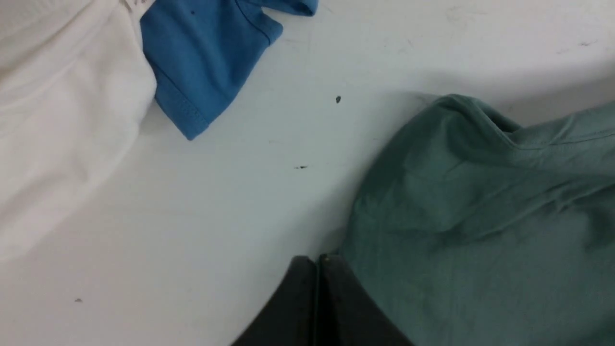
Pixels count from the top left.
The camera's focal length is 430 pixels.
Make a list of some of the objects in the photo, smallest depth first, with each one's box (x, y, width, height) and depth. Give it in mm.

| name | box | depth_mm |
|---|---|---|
| white cloth | [0, 0, 156, 261] | 205 |
| blue cloth | [141, 0, 177, 140] | 228 |
| green cloth | [340, 95, 275, 251] | 287 |

